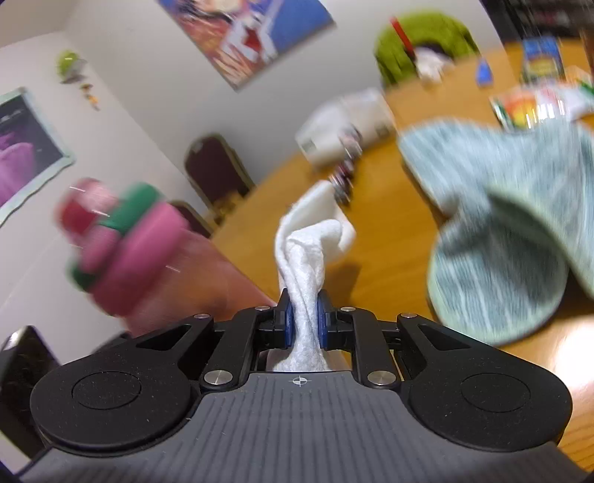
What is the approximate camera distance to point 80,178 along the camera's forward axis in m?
1.21

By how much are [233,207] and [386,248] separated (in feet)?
4.57

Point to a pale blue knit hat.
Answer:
(501, 230)

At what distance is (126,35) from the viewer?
1.24 metres

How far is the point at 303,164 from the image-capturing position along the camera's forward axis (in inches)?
22.69

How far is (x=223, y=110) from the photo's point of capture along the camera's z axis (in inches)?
61.93

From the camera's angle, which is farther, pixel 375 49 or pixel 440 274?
pixel 375 49

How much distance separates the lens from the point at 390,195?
0.28m

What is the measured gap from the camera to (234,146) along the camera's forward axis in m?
1.73

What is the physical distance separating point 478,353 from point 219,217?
1517mm

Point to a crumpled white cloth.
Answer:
[312,244]

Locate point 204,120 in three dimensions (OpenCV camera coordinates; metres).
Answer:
(-0.656, -0.806, 1.636)

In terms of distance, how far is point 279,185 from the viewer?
0.56 m

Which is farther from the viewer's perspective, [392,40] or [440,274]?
[392,40]

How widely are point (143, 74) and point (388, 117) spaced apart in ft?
6.27

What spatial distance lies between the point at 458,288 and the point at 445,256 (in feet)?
0.08

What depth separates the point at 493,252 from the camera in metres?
0.13

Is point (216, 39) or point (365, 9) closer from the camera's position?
point (365, 9)

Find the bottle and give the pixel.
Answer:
(137, 244)

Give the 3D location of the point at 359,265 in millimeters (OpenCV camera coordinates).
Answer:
(48, 19, 235)
